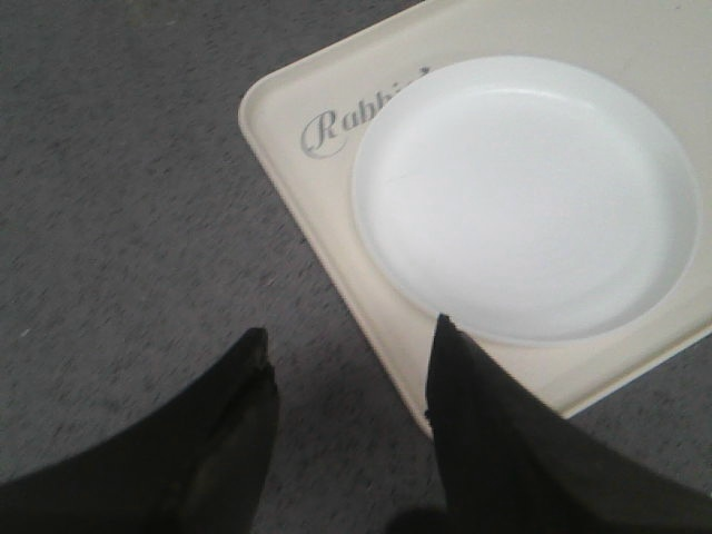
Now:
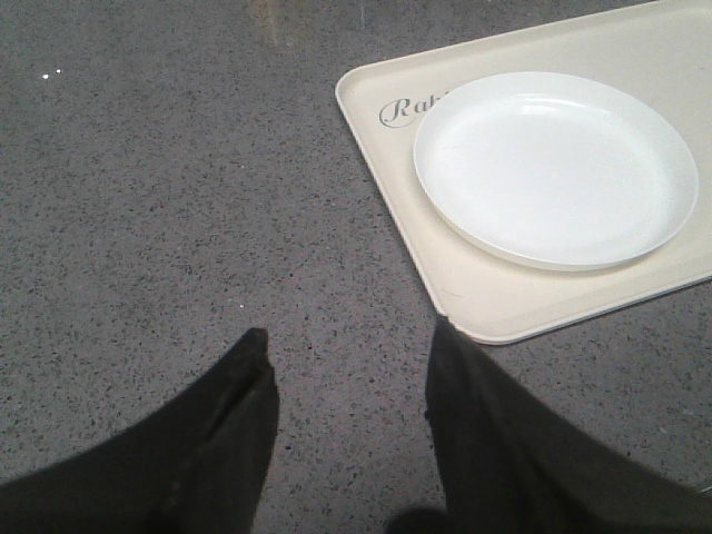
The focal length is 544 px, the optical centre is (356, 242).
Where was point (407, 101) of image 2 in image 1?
[333, 115]
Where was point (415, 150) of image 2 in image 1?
[355, 201]
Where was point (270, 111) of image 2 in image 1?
[165, 156]
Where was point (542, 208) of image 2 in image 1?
[515, 248]
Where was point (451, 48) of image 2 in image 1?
[372, 28]
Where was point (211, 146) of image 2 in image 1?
[100, 223]
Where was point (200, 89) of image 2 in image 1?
[67, 136]
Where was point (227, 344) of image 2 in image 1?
hidden
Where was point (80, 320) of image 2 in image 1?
out of view
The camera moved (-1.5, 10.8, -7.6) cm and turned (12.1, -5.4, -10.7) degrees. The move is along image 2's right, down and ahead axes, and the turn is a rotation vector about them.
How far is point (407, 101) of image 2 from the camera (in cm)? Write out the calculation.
In image 1: (333, 115)
Lens distortion: small
Corrected for the turn = (333, 115) rotated by (-12.1, 5.4, 10.7) degrees = (397, 234)
Parallax in y = 234 - 101 = 133 px
Pixels from centre = 234 - 242 = -8 px
Depth = (focal length * move down - pixels from centre * move ahead) / parallax = (544 * 10.8 - (-8) * (-7.6)) / 133 = (5875.2 - 60.8) / 133 = 5814.4 / 133 = 43.7 cm
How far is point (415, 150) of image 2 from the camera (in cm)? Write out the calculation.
In image 1: (355, 201)
Lens distortion: small
Corrected for the turn = (355, 201) rotated by (-12.1, 5.4, 10.7) degrees = (403, 321)
Parallax in y = 321 - 150 = 171 px
Pixels from centre = 321 - 242 = 79 px
Depth = (focal length * move down - pixels from centre * move ahead) / parallax = (544 * 10.8 - 79 * (-7.6)) / 171 = (5875.2 - (-600.4)) / 171 = 6475.6 / 171 = 37.9 cm
